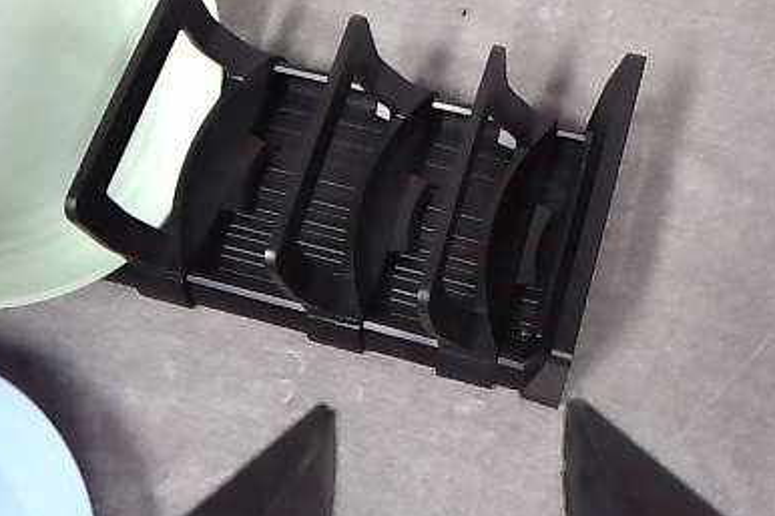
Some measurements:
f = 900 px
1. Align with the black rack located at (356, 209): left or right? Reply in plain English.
To line up with the black rack, the gripper must shift left.
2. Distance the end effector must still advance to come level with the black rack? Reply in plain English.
Along the tool axis, the black rack sits beyond the tool tip by 0.229 meters.
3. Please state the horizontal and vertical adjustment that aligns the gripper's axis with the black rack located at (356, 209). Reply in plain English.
To line the gripper up with the black rack located at (356, 209) in its own frame, it should move 0.036 meters to the left and 0.055 meters down.
